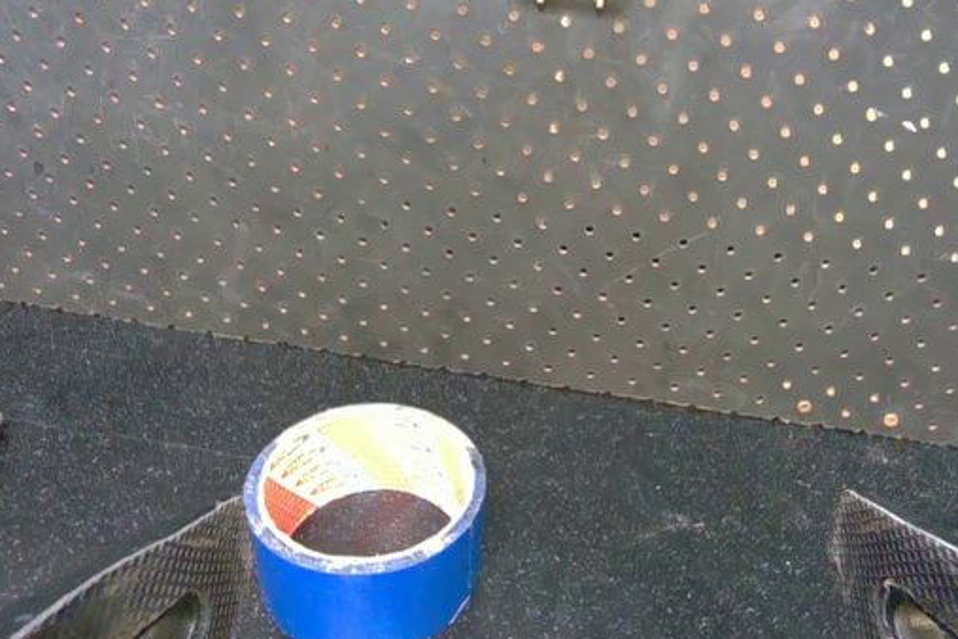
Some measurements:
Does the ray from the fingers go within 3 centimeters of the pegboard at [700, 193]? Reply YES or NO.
NO.
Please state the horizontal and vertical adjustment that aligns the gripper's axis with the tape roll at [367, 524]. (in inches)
Shift 3.3 inches to the left and 5.7 inches down.
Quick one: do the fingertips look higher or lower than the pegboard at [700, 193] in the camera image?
The fingertips are lower in the camera image.
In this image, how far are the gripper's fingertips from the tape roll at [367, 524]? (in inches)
That's about 8.3 inches.
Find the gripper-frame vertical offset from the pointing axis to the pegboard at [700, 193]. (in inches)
The up/down offset of the pegboard at [700, 193] from the tool axis, in the gripper frame, is 0.9 inches down.
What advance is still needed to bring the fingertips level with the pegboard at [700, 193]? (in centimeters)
Something like 24.2 centimeters.
